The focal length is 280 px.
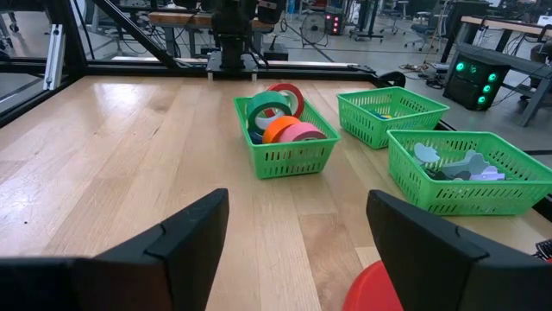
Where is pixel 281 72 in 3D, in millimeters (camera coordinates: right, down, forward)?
(15, -213, 709)

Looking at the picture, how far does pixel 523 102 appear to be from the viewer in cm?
284.3

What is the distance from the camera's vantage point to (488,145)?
14.72 inches

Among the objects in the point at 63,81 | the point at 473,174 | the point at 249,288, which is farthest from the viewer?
the point at 63,81

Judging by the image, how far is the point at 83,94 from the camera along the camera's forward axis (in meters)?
0.56

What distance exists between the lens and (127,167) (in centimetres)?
35.7

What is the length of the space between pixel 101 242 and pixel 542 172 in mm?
468

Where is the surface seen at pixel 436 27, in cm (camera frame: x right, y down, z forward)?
(201.9, -161.2, 346.7)

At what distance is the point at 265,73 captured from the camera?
2.310 ft

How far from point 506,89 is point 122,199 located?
374.5 centimetres

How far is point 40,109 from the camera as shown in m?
0.49

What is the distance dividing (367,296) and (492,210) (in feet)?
0.68

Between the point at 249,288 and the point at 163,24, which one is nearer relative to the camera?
the point at 249,288

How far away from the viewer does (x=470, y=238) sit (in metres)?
0.07

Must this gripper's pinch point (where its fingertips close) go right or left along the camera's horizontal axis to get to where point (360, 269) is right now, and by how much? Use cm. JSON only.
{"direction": "right", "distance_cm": 6.6}

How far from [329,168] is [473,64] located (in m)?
2.92

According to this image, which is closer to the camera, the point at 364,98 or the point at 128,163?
the point at 128,163

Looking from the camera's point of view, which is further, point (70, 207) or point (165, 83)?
point (165, 83)

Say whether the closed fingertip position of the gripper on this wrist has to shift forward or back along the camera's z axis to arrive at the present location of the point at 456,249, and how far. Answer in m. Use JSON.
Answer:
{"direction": "back", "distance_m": 0.047}

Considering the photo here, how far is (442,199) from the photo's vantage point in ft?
0.97

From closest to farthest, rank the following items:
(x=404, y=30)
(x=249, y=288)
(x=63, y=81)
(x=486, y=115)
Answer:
1. (x=249, y=288)
2. (x=63, y=81)
3. (x=486, y=115)
4. (x=404, y=30)

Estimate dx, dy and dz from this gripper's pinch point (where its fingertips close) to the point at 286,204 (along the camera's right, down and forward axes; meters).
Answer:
(0.002, 0.036, 0.208)

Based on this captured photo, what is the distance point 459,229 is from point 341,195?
268 mm

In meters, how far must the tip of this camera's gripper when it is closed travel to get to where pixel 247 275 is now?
0.16

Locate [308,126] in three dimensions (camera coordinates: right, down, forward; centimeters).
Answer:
(4.1, -3.7, 35.1)

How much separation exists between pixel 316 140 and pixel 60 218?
28.3 cm

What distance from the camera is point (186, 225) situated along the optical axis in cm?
7.3
